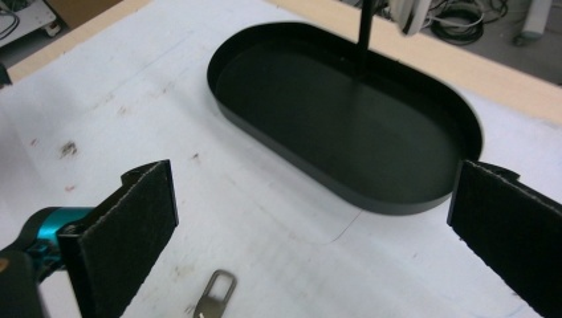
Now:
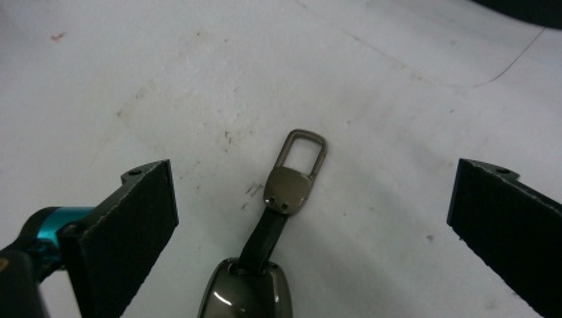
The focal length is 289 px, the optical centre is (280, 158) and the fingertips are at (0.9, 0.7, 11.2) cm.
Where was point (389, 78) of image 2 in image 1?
[277, 236]
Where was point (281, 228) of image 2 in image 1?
out of view
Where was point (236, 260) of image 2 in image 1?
out of view
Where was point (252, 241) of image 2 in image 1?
out of view
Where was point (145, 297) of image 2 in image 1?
out of view
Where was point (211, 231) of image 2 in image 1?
out of view
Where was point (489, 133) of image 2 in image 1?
[328, 275]
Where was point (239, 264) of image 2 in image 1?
out of view
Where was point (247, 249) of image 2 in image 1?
out of view
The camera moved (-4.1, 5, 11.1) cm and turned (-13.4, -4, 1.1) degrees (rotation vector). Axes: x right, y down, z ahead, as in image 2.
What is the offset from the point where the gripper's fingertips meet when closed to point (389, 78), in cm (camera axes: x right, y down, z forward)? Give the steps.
Same point in image 1: (277, 236)
Lens distortion: small
With the camera's turn undone = (277, 236) rotated by (13.4, 4, -1.1) degrees = (298, 167)
Disparity in x = 298 - 389 = -91 px
Pixels from centre = 298 - 280 = 18 px
Depth = (focal length * move right - pixels from centre * move ahead) / disparity = (289 * (-4.1) - 18 * 11.1) / (-91) = (-1184.9 - 199.8) / (-91) = -1384.7 / (-91) = 15.2 cm
Right of the camera = (x - centre x) * depth / focal length = (389 - 280) * 15.2 / 289 = 5.7 cm
Down from the camera = (y - centre y) * depth / focal length = (78 - 158) * 15.2 / 289 = -4.2 cm
Offset = (right, down, depth) - fingertips = (5.7, -4.2, 15.2) - (0.9, 0.7, 11.2) = (4.8, -4.9, 4.0) cm
Between the fingers? no
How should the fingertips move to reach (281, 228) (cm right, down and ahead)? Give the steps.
Same point in image 1: out of view, so can't triangulate
Estimated depth ≈ 13.2 cm
Right of the camera = (x - centre x) * depth / focal length = (281 - 280) * 13.2 / 289 = 0.0 cm
Down from the camera = (y - centre y) * depth / focal length = (228 - 158) * 13.2 / 289 = 3.2 cm
Offset = (right, down, depth) - fingertips = (0.0, 3.2, 13.2) - (0.9, 0.7, 11.2) = (-0.9, 2.5, 2.0) cm
Between the fingers? no
